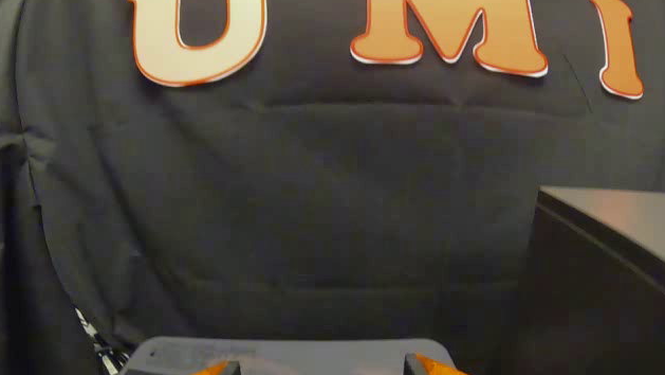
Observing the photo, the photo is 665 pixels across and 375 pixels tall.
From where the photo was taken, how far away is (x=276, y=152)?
1.913ft

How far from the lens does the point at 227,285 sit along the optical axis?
26.54 inches

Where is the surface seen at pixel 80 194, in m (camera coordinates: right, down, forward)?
(-0.547, 0.000, 0.594)

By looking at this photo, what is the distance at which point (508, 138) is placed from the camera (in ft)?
1.806

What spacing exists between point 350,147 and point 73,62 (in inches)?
25.16

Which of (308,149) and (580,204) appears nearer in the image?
(580,204)

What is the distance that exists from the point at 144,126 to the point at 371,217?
48.2cm

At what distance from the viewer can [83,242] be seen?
60.4 cm

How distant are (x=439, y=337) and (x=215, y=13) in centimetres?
88.6

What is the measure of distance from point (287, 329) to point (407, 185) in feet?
1.441

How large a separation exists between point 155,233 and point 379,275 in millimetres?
477

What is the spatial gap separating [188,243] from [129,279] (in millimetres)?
225

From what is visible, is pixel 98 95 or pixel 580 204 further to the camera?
pixel 98 95

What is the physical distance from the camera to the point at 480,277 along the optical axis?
626mm

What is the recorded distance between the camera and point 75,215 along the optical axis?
58.5 cm

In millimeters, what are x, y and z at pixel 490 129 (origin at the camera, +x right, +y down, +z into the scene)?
(276, -122, 548)

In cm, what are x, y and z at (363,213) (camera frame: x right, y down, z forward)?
(5.5, 5.2, 60.4)

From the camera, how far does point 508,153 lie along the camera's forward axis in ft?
1.831

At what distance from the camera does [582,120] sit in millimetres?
532

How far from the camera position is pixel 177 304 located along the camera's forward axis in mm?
713

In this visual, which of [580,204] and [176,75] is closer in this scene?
[580,204]
